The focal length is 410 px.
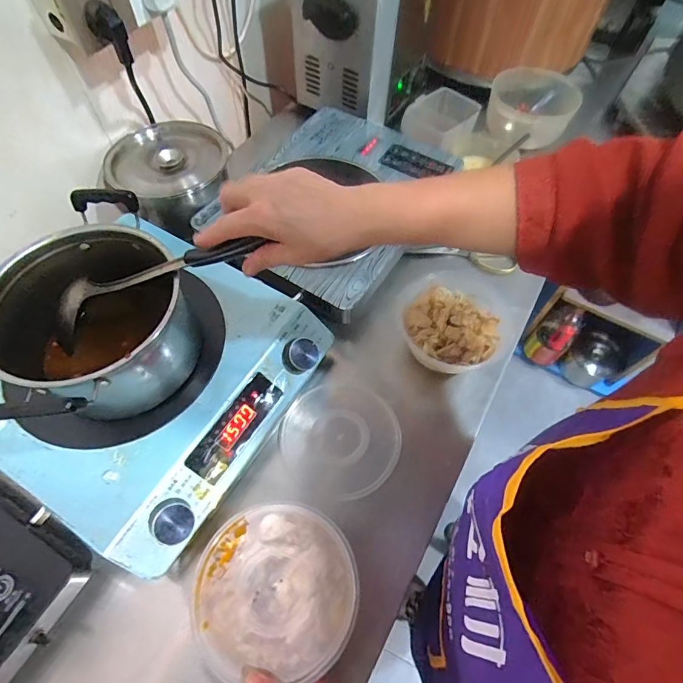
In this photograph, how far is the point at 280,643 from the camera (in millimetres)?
355

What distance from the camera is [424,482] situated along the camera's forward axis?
19.00 inches

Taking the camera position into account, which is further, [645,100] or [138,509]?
[645,100]

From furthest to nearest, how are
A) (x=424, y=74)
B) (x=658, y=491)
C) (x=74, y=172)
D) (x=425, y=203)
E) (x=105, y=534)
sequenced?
(x=424, y=74), (x=74, y=172), (x=105, y=534), (x=425, y=203), (x=658, y=491)

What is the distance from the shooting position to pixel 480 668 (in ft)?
0.835

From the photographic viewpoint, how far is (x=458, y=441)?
0.506 m

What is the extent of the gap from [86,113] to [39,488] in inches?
20.09

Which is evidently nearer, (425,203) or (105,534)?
(425,203)

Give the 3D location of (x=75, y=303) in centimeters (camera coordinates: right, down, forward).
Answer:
(-27.4, -4.0, 42.4)

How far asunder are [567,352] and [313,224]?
1.308 metres

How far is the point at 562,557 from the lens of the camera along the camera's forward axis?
0.766 ft

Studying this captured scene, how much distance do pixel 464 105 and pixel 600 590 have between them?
32.72 inches

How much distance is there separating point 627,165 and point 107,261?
0.498m

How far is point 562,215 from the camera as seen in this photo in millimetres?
286

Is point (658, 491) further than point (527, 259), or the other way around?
point (527, 259)

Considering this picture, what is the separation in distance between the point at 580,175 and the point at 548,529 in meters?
0.235

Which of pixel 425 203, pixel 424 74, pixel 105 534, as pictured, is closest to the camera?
pixel 425 203

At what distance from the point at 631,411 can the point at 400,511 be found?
0.289 m

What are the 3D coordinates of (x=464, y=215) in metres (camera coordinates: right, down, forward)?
(0.091, -0.094, 0.305)

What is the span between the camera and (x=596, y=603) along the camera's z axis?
207 millimetres

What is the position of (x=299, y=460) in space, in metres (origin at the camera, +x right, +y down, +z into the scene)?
(-0.050, 0.141, 0.490)

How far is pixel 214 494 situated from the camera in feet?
1.446

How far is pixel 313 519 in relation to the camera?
16.05 inches
